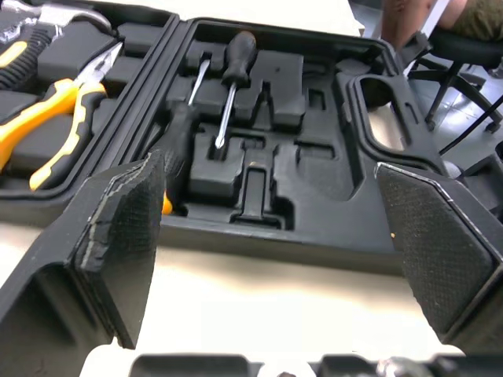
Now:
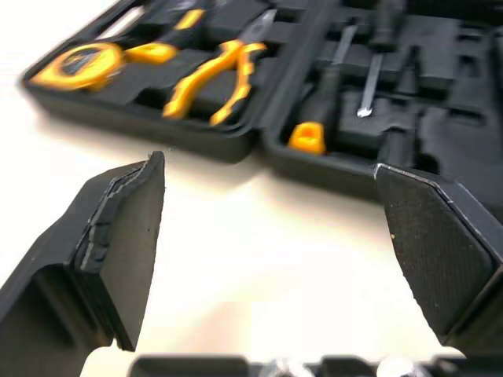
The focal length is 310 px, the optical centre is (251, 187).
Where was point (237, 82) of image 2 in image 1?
[71, 130]
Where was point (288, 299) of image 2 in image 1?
out of view
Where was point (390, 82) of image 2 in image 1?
[244, 119]
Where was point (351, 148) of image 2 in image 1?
[207, 196]
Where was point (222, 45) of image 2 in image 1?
[54, 85]
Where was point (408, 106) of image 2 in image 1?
[263, 143]
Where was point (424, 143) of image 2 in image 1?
[279, 184]
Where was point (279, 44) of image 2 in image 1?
[124, 83]
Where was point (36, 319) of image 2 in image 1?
on the gripper
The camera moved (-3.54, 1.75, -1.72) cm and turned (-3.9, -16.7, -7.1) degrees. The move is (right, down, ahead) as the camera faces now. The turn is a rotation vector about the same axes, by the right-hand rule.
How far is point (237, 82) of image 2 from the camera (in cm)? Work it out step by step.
Same point in image 1: (71, 130)
Lens distortion: small
Without the rotation = (71, 130) rotated by (3.9, 16.7, 7.1) degrees = (183, 101)
Shift in x = 183 − 237 = -54 px
Pixels from centre = 183 − 251 = -68 px
Depth = (focal length × move right − pixels from centre × move ahead) / shift = (310 × (-3.54) − (-68) × (-1.72)) / (-54) = (-1097.4 − 116.96) / (-54) = -1214.36 / (-54) = 22.5 cm
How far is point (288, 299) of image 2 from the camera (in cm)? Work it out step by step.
Same point in image 1: out of view, so can't triangulate
Depth ≈ 15.8 cm
